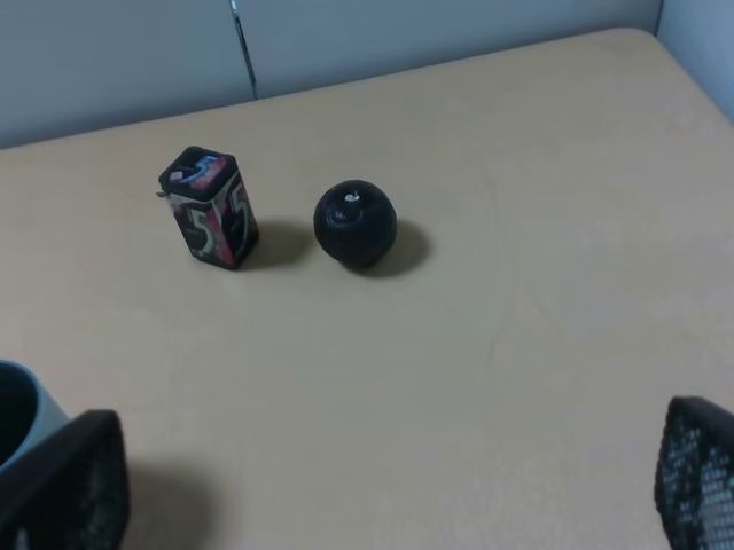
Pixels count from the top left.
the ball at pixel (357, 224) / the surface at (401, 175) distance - 11.2 cm
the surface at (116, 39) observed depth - 61.0 cm
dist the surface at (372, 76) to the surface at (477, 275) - 28.7 cm
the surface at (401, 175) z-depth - 56.2 cm
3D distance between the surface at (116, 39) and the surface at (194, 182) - 23.5 cm
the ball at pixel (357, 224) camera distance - 46.6 cm
